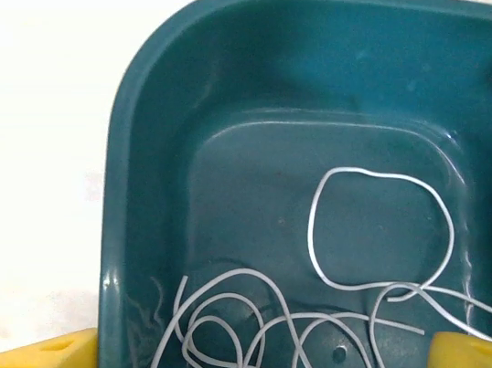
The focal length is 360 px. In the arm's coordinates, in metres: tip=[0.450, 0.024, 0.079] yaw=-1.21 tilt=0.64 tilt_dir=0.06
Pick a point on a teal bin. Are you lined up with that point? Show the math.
Teal bin: pixel (254, 93)
Going straight down, the gripper lands at: (243, 320)
Offset right in the image ~ 0.001 m
Offset up in the image ~ 0.090 m
Image right, in the arm's axes = (cos(yaw), sin(yaw)) = (cos(-1.21), sin(-1.21)) = (0.353, -0.936)
Image up, in the arm's axes = (-sin(yaw), cos(yaw)) = (0.936, 0.353)
Move = offset right * image right + offset up * image up = 0.001 * (0.353, -0.936) + 0.090 * (0.936, 0.353) = (0.085, 0.031) m
Goal = tip + move = (0.450, 0.024) + (0.085, 0.031) = (0.535, 0.055) m
Distance to move = sqrt(0.085**2 + 0.031**2) = 0.090 m
Lined up (within 0.02 m)? 0.090 >= 0.02, so no
